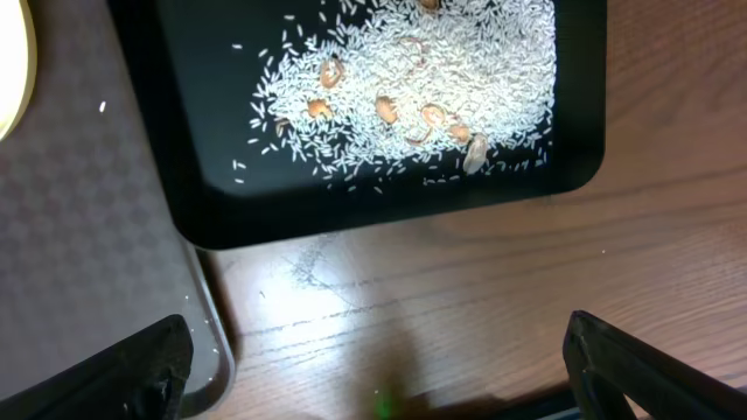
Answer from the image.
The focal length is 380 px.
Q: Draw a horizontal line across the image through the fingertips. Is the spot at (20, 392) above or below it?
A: In the image, the spot at (20, 392) is below the fingertips.
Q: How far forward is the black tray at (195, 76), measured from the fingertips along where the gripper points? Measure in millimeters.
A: Roughly 182 mm ahead of the tips.
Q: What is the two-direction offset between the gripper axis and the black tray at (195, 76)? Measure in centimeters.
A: It's 11.3 cm to the left and 4.8 cm up.
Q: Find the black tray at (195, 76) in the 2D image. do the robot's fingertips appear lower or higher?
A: The robot's fingertips are lower in the 2D image.
